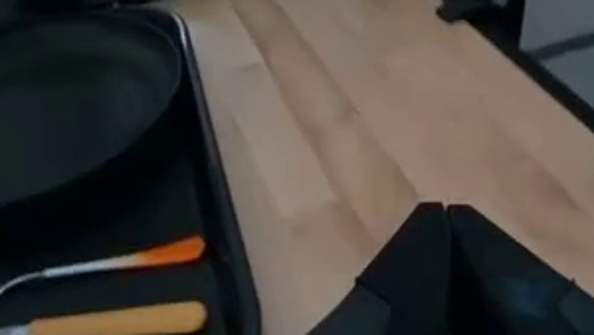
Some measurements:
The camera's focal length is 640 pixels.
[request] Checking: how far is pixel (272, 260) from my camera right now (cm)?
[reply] The depth is 43.5 cm.
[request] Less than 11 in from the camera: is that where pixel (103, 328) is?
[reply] No.
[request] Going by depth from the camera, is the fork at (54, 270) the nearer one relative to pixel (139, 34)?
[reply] Yes.
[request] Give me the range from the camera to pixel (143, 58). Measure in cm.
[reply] 59.9 cm or so.
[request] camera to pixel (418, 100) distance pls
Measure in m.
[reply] Looks like 0.523 m.
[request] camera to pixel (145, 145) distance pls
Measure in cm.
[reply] Roughly 49.0 cm from the viewpoint.
